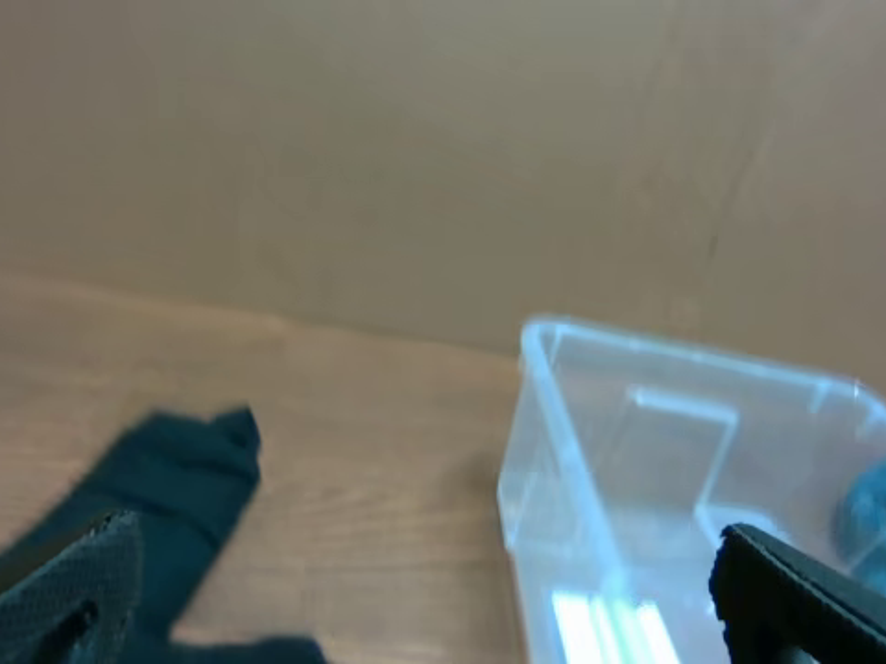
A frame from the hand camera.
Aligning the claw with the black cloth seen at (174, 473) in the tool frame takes 15 centimeters to the left and 16 centimeters down.
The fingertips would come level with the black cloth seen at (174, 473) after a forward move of 21 centimeters.
